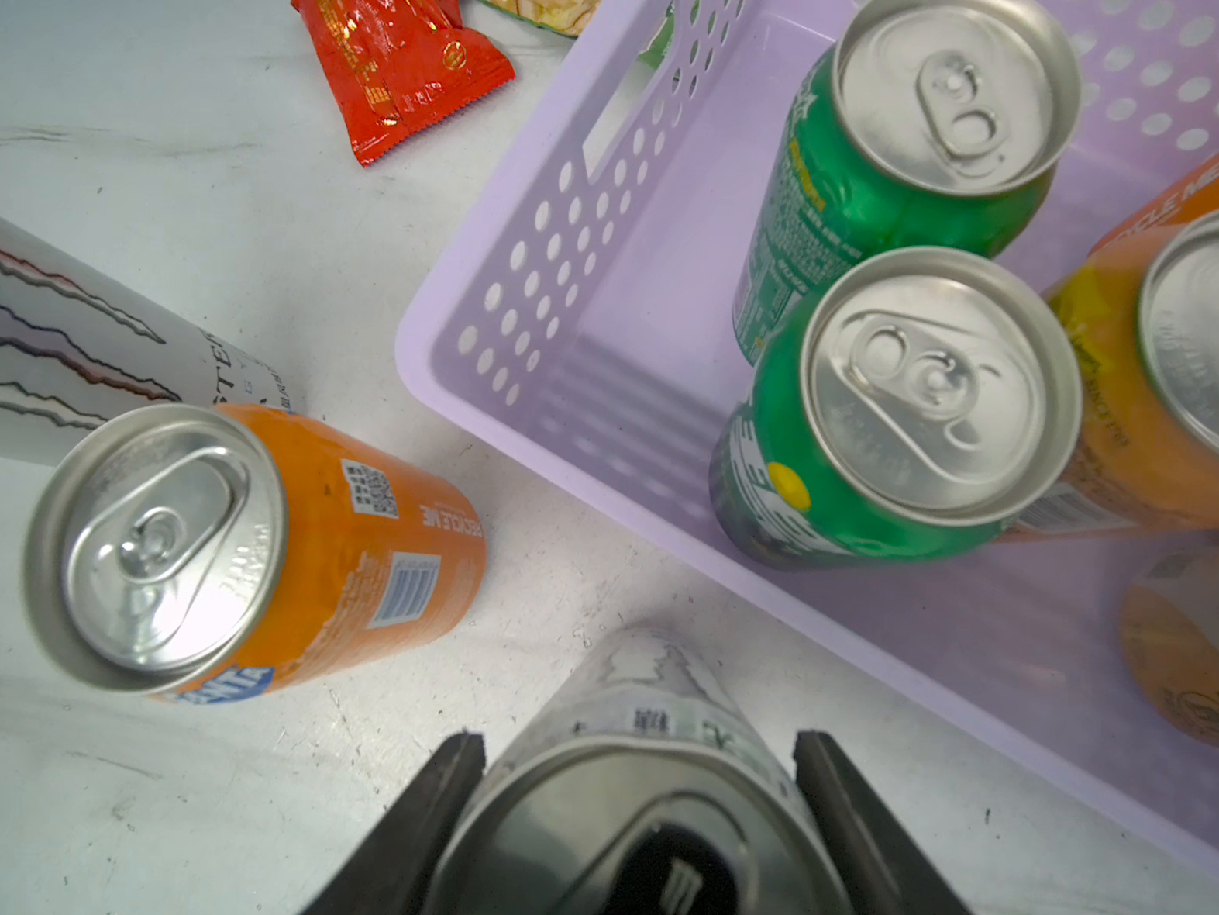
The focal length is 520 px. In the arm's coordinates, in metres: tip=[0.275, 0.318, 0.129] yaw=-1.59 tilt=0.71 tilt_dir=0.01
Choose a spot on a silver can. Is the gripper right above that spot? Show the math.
Silver can: at (640, 792)
Spot straight below the gripper: (643, 762)
Gap right in the picture ≈ 0.000 m
Gap up in the picture ≈ 0.004 m
Picture right, in the arm's axes = (cos(yaw), sin(yaw)) = (cos(-1.59), sin(-1.59)) = (-0.019, -1.000)
Picture up, in the arm's axes = (-sin(yaw), cos(yaw)) = (1.000, -0.019)
Move = gap right × picture right + gap up × picture up = 0.000 × (-0.019, -1.000) + 0.004 × (1.000, -0.019) = (0.004, 0.000) m
Target = tip + move = (0.275, 0.318) + (0.004, 0.000) = (0.279, 0.318) m
Length of the move = √(0.004² + 0.000²) = 0.004 m
Lined up (within 0.02 m)? 0.004 < 0.02, so yes
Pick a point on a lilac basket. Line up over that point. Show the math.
Lilac basket: at (563, 343)
Spot straight below the gripper: (643, 762)
Gap right in the picture ≈ -0.038 m
Gap up in the picture ≈ 0.129 m
Picture right, in the arm's axes = (cos(yaw), sin(yaw)) = (cos(-1.59), sin(-1.59)) = (-0.019, -1.000)
Picture up, in the arm's axes = (-sin(yaw), cos(yaw)) = (1.000, -0.019)
Move = gap right × picture right + gap up × picture up = -0.038 × (-0.019, -1.000) + 0.129 × (1.000, -0.019) = (0.130, 0.036) m
Target = tip + move = (0.275, 0.318) + (0.130, 0.036) = (0.405, 0.354) m
Length of the move = √(0.130² + 0.036²) = 0.135 m
Lined up already (within 0.02 m)? 0.135 ≥ 0.02, so no
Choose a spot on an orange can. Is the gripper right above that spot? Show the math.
Orange can: at (242, 554)
Spot straight below the gripper: (643, 762)
Gap right in the picture ≈ -0.081 m
Gap up in the picture ≈ 0.034 m
Picture right, in the arm's axes = (cos(yaw), sin(yaw)) = (cos(-1.59), sin(-1.59)) = (-0.019, -1.000)
Picture up, in the arm's axes = (-sin(yaw), cos(yaw)) = (1.000, -0.019)
Move = gap right × picture right + gap up × picture up = -0.081 × (-0.019, -1.000) + 0.034 × (1.000, -0.019) = (0.036, 0.080) m
Target = tip + move = (0.275, 0.318) + (0.036, 0.080) = (0.311, 0.398) m
Length of the move = √(0.036² + 0.080²) = 0.088 m
Lined up (within 0.02 m)? 0.088 ≥ 0.02, so no
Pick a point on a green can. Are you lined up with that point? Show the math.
Green can: at (930, 127)
Spot straight below the gripper: (643, 762)
Gap right in the picture ≈ 0.065 m
Gap up in the picture ≈ 0.125 m
Picture right, in the arm's axes = (cos(yaw), sin(yaw)) = (cos(-1.59), sin(-1.59)) = (-0.019, -1.000)
Picture up, in the arm's axes = (-sin(yaw), cos(yaw)) = (1.000, -0.019)
Move = gap right × picture right + gap up × picture up = 0.065 × (-0.019, -1.000) + 0.125 × (1.000, -0.019) = (0.124, -0.067) m
Target = tip + move = (0.275, 0.318) + (0.124, -0.067) = (0.399, 0.251) m
Length of the move = √(0.124² + (-0.067)²) = 0.141 m
Lined up (within 0.02 m)? 0.141 ≥ 0.02, so no
